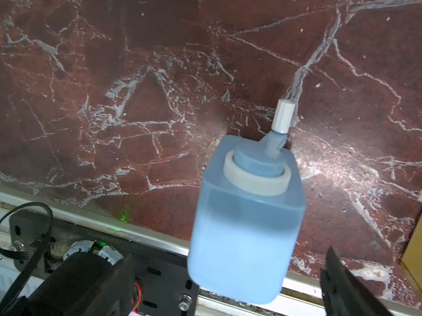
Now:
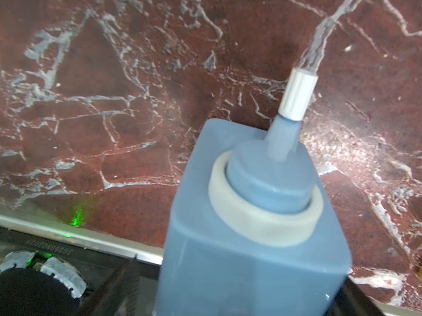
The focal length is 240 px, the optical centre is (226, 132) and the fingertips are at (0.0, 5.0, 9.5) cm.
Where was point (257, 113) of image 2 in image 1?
[258, 131]
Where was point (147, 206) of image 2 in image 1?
[179, 204]
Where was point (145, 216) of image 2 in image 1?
[177, 213]
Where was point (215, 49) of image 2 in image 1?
[229, 88]
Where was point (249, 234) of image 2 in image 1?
[247, 189]
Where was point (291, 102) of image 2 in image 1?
[278, 120]
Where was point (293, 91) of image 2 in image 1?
[279, 113]
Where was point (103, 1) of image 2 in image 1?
[158, 61]
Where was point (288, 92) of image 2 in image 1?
[276, 114]
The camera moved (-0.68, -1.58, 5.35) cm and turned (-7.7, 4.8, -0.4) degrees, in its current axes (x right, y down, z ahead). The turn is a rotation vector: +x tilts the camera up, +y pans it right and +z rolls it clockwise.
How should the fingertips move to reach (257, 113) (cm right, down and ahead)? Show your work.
Same point in image 1: (258, 131)
Lens distortion: small
Without the rotation = (258, 131) rotated by (7.7, -4.8, 0.4) degrees = (238, 99)
Shift in x = 238 − 257 = -19 px
Pixels from centre = 238 − 226 = 12 px
Depth = (focal length × move right − pixels from centre × move ahead) ÷ shift = (240 × (-0.68) − 12 × 5.35) ÷ (-19) = (-163.2 − 64.2) ÷ (-19) = -227.4 ÷ (-19) = 12.0 cm
Right of the camera = (x − centre x) × depth ÷ focal length = (257 − 226) × 12.0 ÷ 240 = 1.6 cm
Down from the camera = (y − centre y) × depth ÷ focal length = (113 − 132) × 12.0 ÷ 240 = -0.9 cm
From the fingertips = (right, down, depth) − fingertips = (1.6, -0.9, 12.0) − (0.0, 5.0, 9.5) = (1.6, -5.9, 2.5) cm
If I closed now, would that point be between the fingertips? no
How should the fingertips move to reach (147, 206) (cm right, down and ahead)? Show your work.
Same point in image 1: (179, 204)
Lens distortion: small
Without the rotation = (179, 204) rotated by (7.7, -4.8, 0.4) degrees = (159, 171)
Shift in y = 171 − 206 = -35 px
Pixels from centre = 171 − 132 = 39 px
Depth = (focal length × move down − pixels from centre × move ahead) ÷ shift = (240 × (-1.58) − 39 × 5.35) ÷ (-35) = (-379.2 − 208.65) ÷ (-35) = -587.85 ÷ (-35) = 16.8 cm
Right of the camera ≈ -5.5 cm
Down from the camera ≈ 4.9 cm
From the fingertips = (right, down, depth) − fingertips = (-5.5, 4.9, 16.8) − (0.0, 5.0, 9.5) = (-5.5, -0.1, 7.3) cm
If I closed now, would that point be between the fingertips? no
